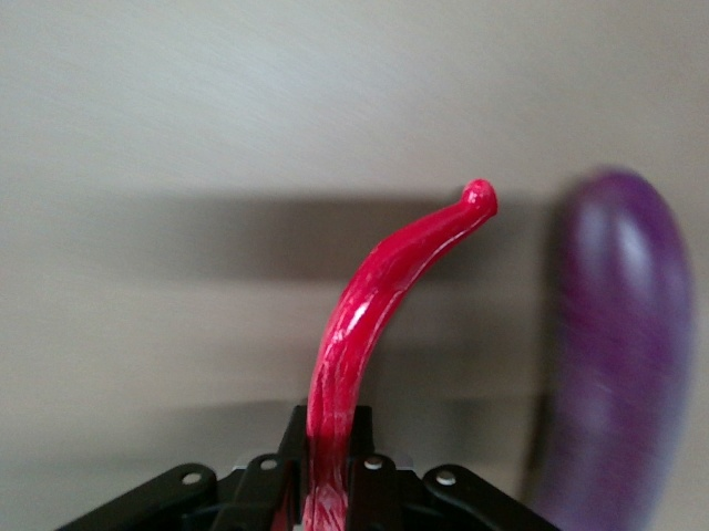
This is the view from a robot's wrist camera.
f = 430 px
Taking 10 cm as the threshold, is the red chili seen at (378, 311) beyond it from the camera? yes
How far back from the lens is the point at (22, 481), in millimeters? 160
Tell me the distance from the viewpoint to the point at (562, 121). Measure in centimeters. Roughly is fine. 14
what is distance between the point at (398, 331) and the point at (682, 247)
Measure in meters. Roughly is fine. 0.10
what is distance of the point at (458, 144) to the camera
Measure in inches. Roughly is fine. 5
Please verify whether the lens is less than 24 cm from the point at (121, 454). yes
